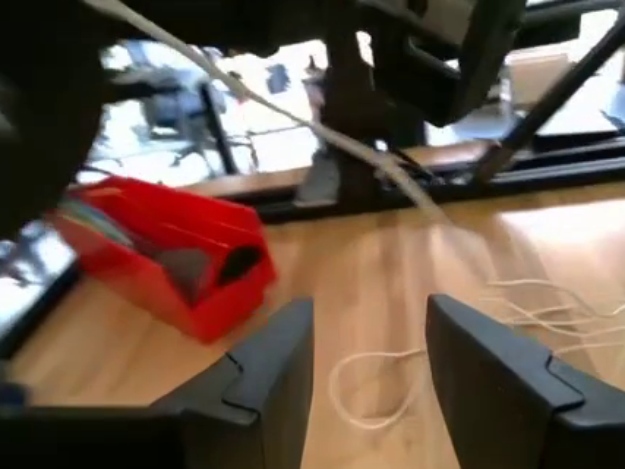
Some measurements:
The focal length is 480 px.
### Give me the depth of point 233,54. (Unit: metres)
Around 0.155 metres.

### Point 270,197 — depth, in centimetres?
Around 70.2 centimetres.

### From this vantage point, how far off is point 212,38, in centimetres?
Around 14.6 centimetres.

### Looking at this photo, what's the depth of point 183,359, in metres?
Around 0.444 metres.

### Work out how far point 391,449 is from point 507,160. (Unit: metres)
Around 0.386 metres.

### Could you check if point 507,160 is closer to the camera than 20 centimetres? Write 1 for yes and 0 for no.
0

